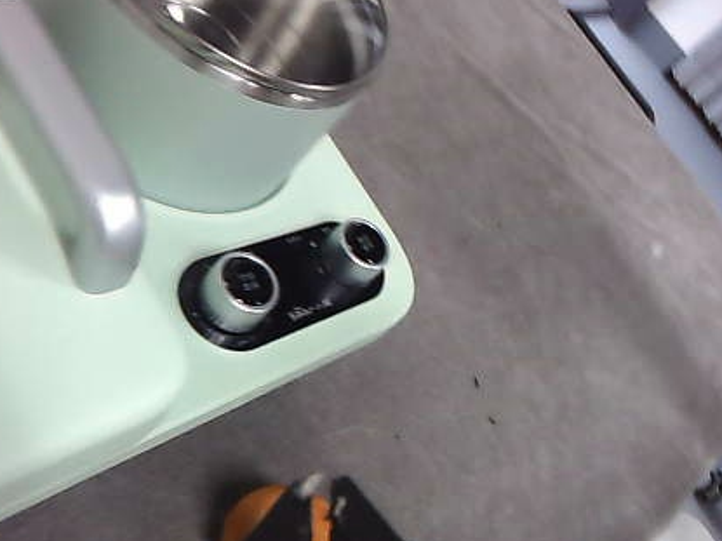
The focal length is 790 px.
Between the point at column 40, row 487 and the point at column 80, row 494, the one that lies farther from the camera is the point at column 80, row 494.
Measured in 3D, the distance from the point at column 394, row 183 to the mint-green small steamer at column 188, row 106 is 28.1 centimetres.
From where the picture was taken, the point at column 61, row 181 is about 27.6 centimetres away.
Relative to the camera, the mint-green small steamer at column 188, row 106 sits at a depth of 32.8 centimetres.
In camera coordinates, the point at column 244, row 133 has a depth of 34.5 centimetres.
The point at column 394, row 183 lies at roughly 59.2 centimetres from the camera.
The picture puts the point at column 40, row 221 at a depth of 29.1 centimetres.
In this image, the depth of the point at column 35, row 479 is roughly 25.4 centimetres.
